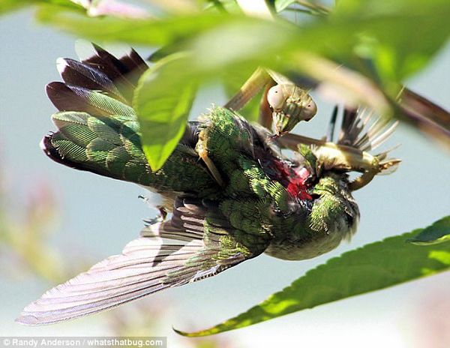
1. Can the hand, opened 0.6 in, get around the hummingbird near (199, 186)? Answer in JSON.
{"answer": false}
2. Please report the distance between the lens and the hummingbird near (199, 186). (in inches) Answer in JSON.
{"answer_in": 7.6}
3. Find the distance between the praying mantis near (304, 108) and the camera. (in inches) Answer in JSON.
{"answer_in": 7.2}
